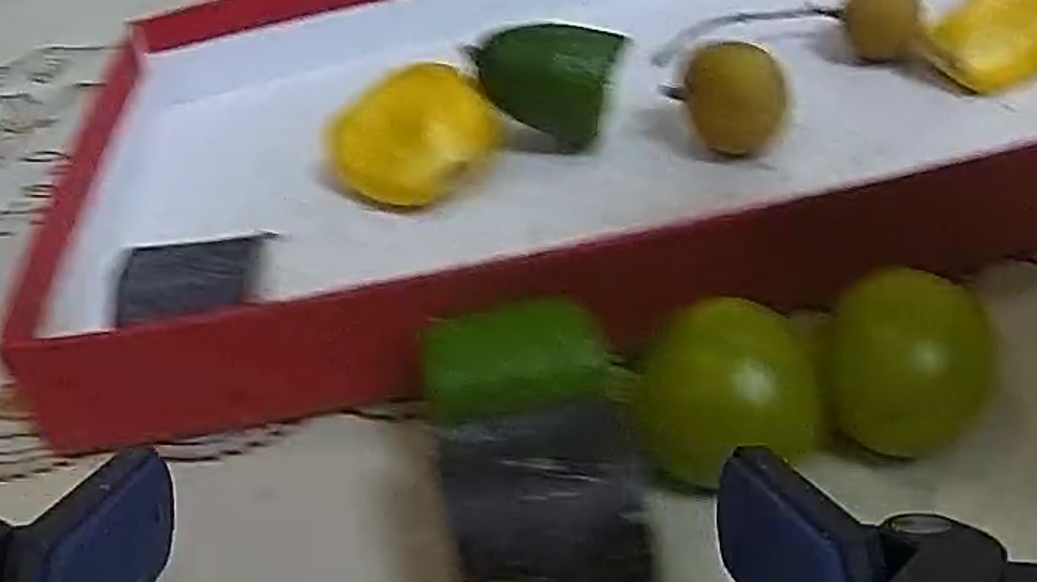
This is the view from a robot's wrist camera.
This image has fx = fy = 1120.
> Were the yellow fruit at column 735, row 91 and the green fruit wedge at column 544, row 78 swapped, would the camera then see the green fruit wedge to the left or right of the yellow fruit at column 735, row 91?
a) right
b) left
a
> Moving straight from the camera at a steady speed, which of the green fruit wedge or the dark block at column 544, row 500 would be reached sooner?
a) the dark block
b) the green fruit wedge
a
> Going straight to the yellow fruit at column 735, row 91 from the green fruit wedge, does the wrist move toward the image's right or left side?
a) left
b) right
b
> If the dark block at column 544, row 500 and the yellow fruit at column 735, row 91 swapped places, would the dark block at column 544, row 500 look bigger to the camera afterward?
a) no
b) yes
a
